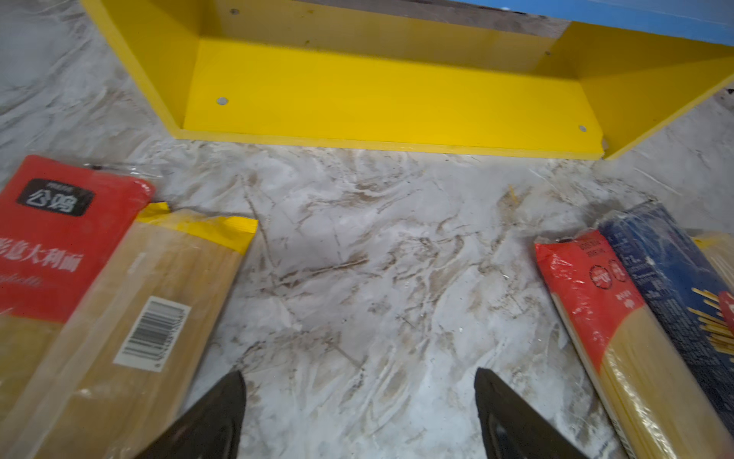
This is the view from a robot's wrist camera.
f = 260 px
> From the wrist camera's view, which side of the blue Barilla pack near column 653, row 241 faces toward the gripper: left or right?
Left.
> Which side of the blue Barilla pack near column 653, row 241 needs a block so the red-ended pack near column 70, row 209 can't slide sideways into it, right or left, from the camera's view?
Left.
